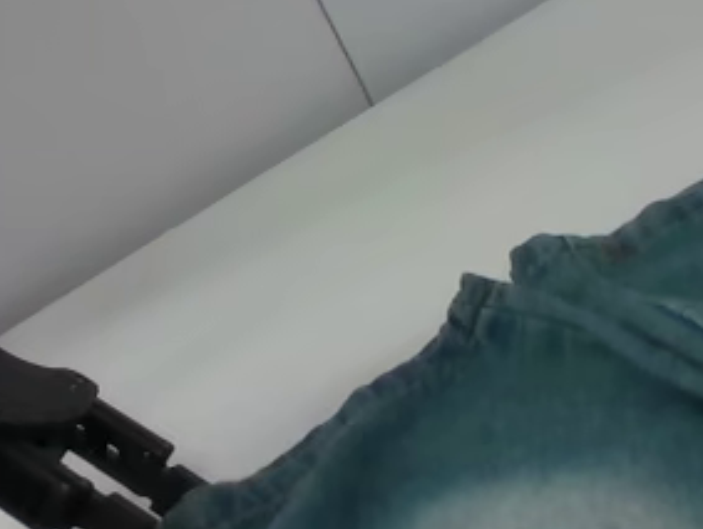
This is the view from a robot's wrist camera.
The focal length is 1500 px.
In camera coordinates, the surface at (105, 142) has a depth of 89.1 cm.
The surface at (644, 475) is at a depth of 45.4 cm.
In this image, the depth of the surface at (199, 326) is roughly 73.5 cm.
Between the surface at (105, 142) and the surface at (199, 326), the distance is 20.1 cm.
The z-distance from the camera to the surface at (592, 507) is 45.3 cm.
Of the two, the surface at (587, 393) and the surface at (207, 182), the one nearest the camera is the surface at (587, 393).
